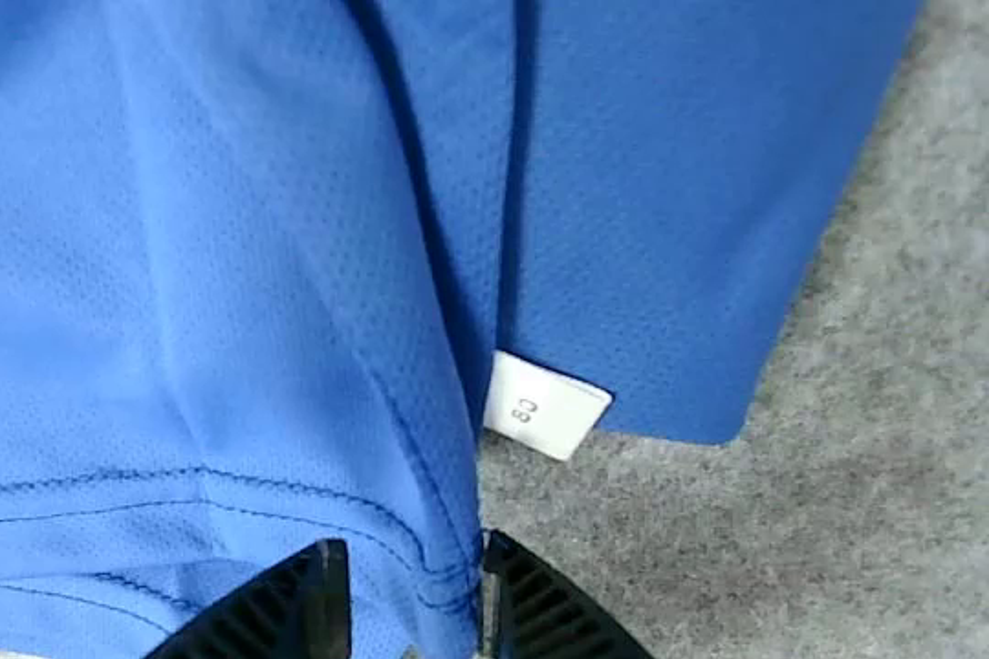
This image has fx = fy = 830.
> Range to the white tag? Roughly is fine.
5 inches
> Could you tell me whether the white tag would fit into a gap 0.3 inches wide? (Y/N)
N
